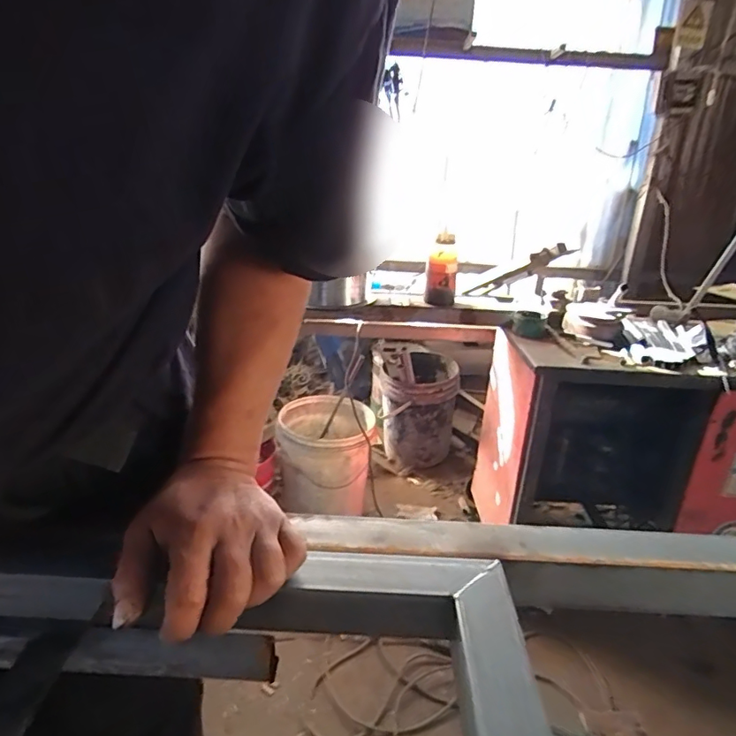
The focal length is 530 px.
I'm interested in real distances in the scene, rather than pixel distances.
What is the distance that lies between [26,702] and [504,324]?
131.3 cm

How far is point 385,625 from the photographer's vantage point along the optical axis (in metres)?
0.365

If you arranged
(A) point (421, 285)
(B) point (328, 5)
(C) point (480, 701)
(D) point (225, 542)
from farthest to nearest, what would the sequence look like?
(A) point (421, 285) > (D) point (225, 542) > (C) point (480, 701) > (B) point (328, 5)

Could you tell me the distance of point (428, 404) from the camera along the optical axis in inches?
77.00

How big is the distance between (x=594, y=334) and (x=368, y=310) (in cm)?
59.1

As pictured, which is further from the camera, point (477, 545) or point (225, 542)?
point (477, 545)

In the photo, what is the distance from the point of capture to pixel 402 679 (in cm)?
115.7

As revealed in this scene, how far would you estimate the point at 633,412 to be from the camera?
53.79 inches

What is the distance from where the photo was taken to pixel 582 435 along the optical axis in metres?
1.500

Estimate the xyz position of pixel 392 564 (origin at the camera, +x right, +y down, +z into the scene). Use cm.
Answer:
(1.8, 14.3, 38.3)

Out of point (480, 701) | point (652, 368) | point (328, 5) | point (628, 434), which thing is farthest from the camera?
point (628, 434)

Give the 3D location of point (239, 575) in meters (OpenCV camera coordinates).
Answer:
(-0.079, 0.128, 0.323)

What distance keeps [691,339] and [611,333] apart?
0.200 meters

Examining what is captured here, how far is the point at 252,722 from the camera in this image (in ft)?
3.663

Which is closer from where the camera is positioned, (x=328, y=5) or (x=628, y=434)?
(x=328, y=5)

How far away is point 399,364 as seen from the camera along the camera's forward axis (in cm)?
184.6

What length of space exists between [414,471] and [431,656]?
80.4cm

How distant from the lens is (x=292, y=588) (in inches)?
14.47

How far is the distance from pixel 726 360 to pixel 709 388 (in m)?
0.153

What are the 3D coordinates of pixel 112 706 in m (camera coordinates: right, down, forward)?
(-0.290, 0.384, 0.595)

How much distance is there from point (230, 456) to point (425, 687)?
3.572 ft

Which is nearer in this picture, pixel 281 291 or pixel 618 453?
pixel 281 291

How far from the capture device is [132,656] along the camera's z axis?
1.094 ft
